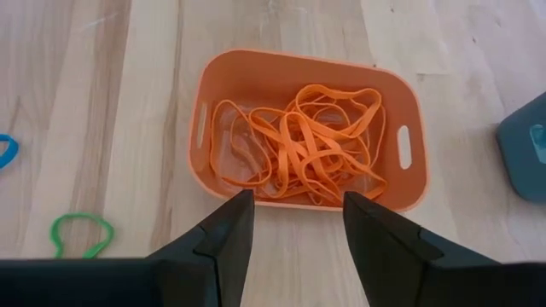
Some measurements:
Question: Which would the camera see as farther away: the surface at (119, 246) or the surface at (404, 275)? Answer in a sentence.
Answer: It would be the surface at (119, 246).

Question: Where along the depth axis is the surface at (95, 176), counting from the camera, in millimeters? Tell me briefly.
Answer: Estimated at 203mm.

Question: Calculate the distance from the surface at (209, 36) to the surface at (404, 275). Report lengths in millimeters. Tell me briefly.
Answer: Around 256mm.

Question: Which has more distance from the camera: the surface at (357, 186) or the surface at (288, 13)? Answer in a sentence.
Answer: The farther one is the surface at (288, 13).

Question: What distance is the surface at (209, 36) from the camera at, in millimeters? Tell me briefly.
Answer: Roughly 259mm from the viewpoint.

